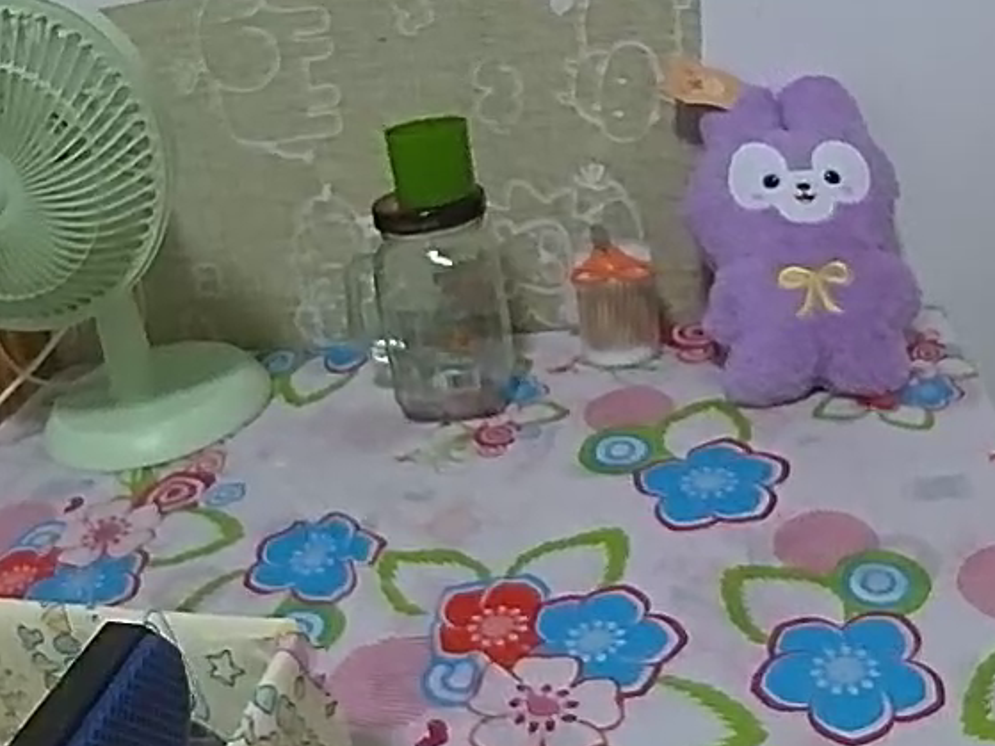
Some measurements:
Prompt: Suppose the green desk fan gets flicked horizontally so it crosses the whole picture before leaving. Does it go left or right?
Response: right

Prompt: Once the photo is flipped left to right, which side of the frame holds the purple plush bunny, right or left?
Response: left

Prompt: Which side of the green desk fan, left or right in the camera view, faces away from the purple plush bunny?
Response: left

